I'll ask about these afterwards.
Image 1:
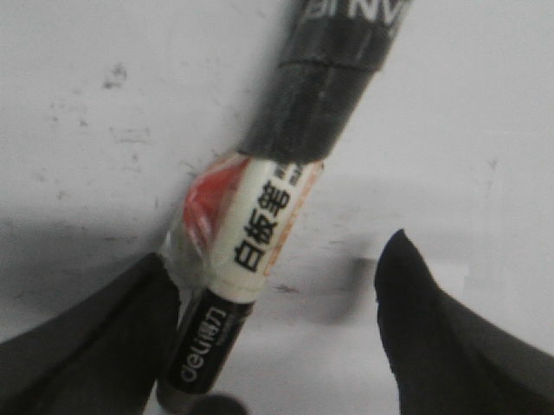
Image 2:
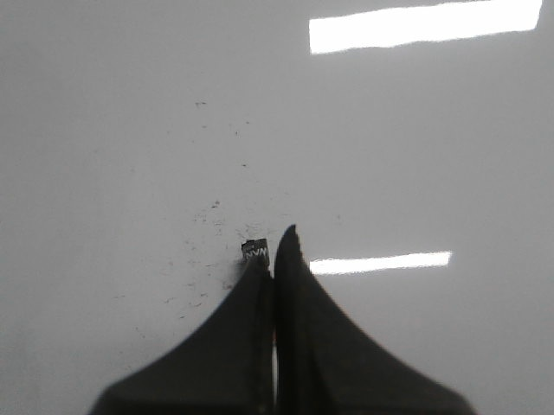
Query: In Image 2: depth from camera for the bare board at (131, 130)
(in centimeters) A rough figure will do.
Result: 36
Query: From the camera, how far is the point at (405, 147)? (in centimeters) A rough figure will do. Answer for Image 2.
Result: 36
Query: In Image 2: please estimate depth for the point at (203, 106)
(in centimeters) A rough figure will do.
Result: 37
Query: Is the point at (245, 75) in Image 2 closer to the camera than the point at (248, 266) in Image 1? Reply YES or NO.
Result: NO.
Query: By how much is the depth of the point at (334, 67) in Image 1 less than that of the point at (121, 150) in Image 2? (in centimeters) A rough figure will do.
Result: 27
